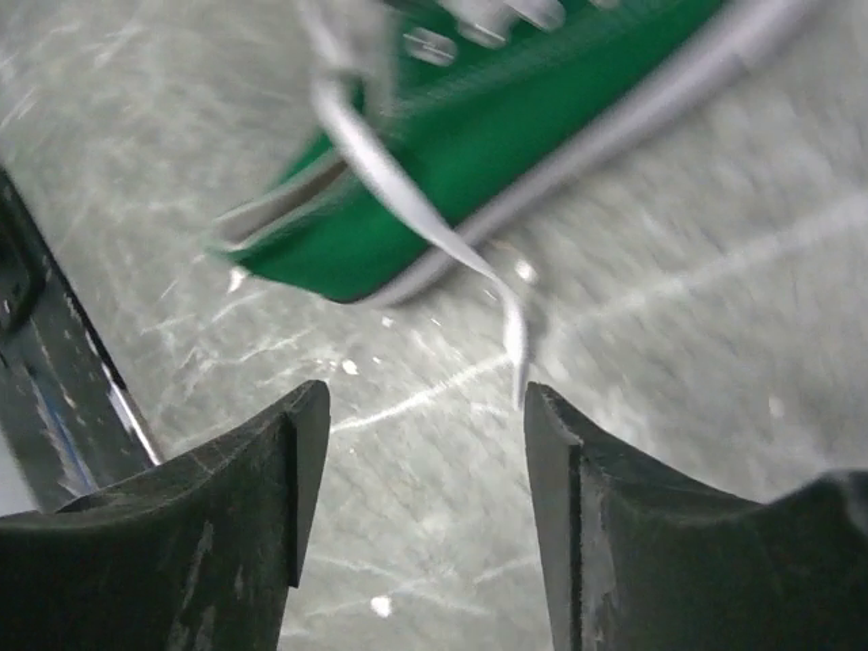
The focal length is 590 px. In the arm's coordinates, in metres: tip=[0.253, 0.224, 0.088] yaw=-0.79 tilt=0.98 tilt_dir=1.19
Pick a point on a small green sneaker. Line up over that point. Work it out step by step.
Small green sneaker: at (479, 95)
Spot straight below the gripper: (551, 370)
Error right in the image: about -0.008 m
Error up in the image: about 0.093 m
Image right, in the arm's axes = (cos(yaw), sin(yaw)) = (cos(-0.79), sin(-0.79)) = (0.704, -0.710)
Image up, in the arm's axes = (-sin(yaw), cos(yaw)) = (0.710, 0.704)
Move = error right * image right + error up * image up = -0.008 * (0.704, -0.710) + 0.093 * (0.710, 0.704) = (0.060, 0.071) m
Goal = tip + move = (0.253, 0.224) + (0.060, 0.071) = (0.313, 0.295) m
Distance to move = sqrt(0.060^2 + 0.071^2) = 0.093 m
Already lined up (within 0.02 m)? 0.093 >= 0.02, so no
